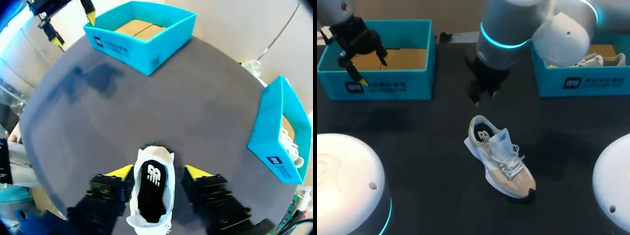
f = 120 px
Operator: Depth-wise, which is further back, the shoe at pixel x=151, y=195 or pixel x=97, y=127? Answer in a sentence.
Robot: Given the shoe at pixel x=151, y=195 and pixel x=97, y=127, the farther one from the lens is pixel x=97, y=127.
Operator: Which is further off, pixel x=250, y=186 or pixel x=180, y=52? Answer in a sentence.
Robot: Seen from the camera, of pixel x=250, y=186 and pixel x=180, y=52 the further one is pixel x=180, y=52.
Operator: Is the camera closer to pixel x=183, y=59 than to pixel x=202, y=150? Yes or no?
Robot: No.
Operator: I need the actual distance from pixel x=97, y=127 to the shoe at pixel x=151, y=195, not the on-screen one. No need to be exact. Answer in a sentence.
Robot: Between pixel x=97, y=127 and the shoe at pixel x=151, y=195, the distance is 248 millimetres.
